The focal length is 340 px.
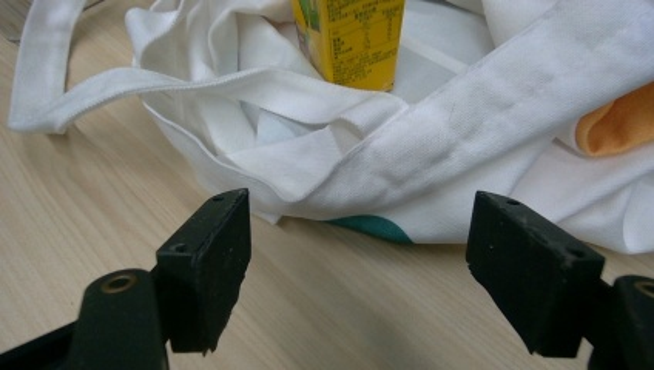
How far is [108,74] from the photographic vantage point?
15.5 cm

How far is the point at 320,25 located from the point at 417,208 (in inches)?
3.72

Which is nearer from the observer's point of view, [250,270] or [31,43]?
[250,270]

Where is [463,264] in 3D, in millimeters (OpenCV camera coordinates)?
(64, 37, 157)

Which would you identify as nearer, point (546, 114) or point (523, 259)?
point (523, 259)

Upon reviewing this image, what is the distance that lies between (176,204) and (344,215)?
91 mm

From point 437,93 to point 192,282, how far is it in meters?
0.115

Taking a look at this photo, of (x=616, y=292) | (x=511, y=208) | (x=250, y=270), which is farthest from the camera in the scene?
(x=250, y=270)

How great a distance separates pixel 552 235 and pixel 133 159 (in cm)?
19.7

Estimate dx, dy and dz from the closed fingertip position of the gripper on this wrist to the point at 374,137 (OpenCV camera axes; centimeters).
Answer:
(1.1, -2.6, 2.5)

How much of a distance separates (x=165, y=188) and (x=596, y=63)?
20.1 cm

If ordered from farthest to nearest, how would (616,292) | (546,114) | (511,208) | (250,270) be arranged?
1. (250,270)
2. (546,114)
3. (511,208)
4. (616,292)

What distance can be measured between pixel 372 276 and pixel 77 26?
0.273m

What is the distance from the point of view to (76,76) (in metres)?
0.220

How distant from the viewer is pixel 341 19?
0.150 metres

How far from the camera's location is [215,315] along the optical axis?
0.236ft

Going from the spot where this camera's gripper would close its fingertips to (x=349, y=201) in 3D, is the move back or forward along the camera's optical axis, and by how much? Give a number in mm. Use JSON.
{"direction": "forward", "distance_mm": 23}

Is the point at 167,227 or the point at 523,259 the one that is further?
the point at 167,227

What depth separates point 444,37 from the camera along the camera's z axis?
9.18 inches

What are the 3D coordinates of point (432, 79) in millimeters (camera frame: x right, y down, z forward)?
(67, -66, 210)

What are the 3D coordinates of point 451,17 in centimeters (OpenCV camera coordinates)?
(9.1, -12.2, 24.3)

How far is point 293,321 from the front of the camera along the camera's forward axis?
5.78 inches

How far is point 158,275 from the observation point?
0.214 ft

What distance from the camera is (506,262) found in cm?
8.1

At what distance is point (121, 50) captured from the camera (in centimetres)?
23.2

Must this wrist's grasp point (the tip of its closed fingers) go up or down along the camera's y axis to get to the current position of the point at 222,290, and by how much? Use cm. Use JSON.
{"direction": "down", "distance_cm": 1.8}

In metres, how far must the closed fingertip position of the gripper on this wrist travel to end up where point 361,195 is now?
0.026
